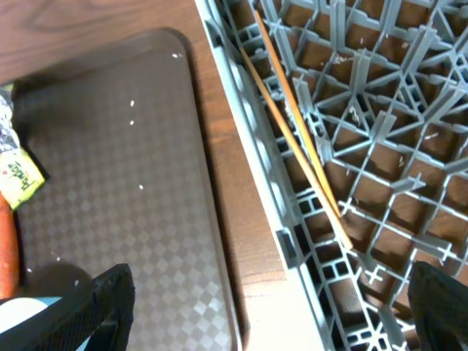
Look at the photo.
Query: Could you work out how far sideways the hand has to go to line up with the carrot, in centimetres? Digits only. Use signs: + is left.
Result: 32
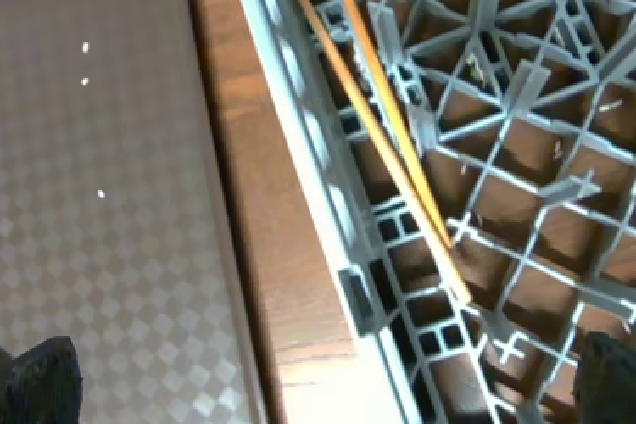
Query: Could you work out how far sideways the hand has to go to line up with the brown serving tray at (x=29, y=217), in centimetres? Digits only. Use signs: + is left.
Result: 21
